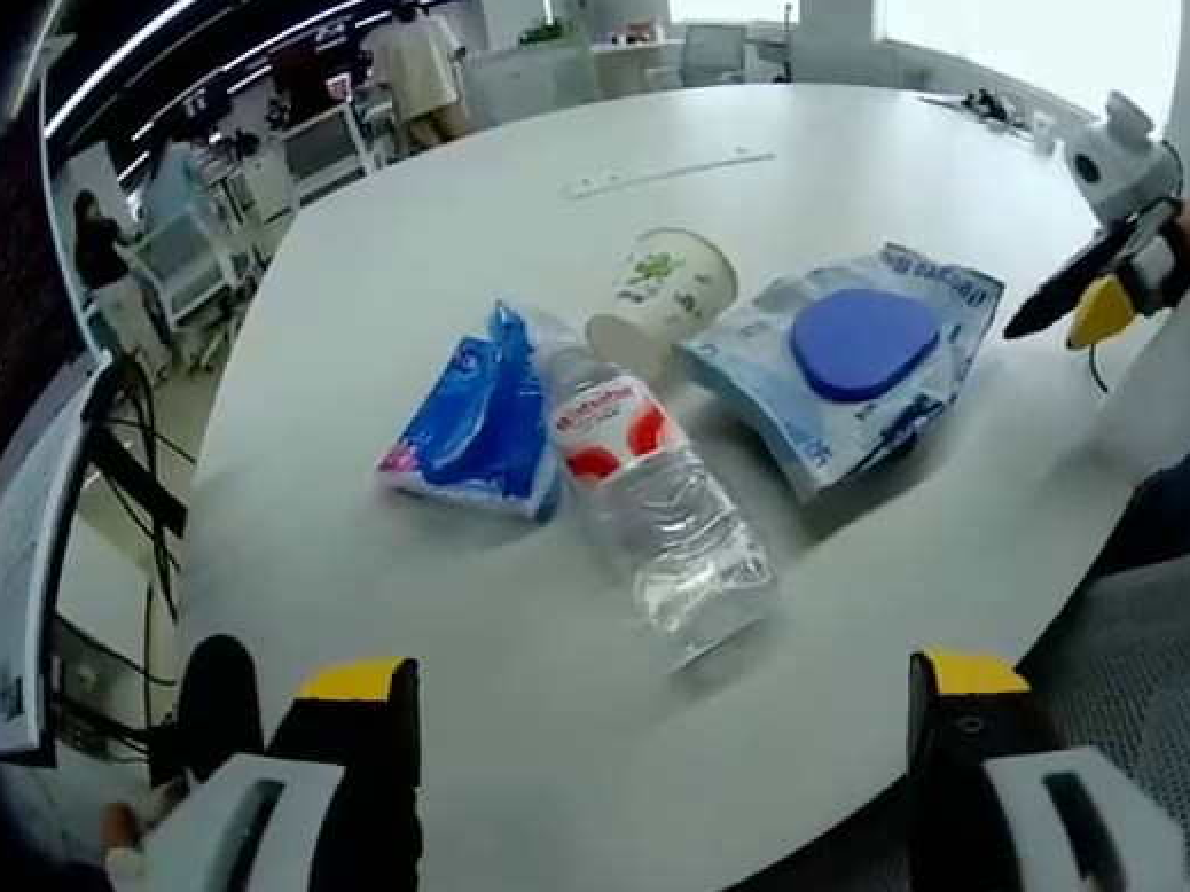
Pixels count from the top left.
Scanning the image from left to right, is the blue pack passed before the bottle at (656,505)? yes
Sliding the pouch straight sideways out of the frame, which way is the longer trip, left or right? left
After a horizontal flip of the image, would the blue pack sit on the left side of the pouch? no
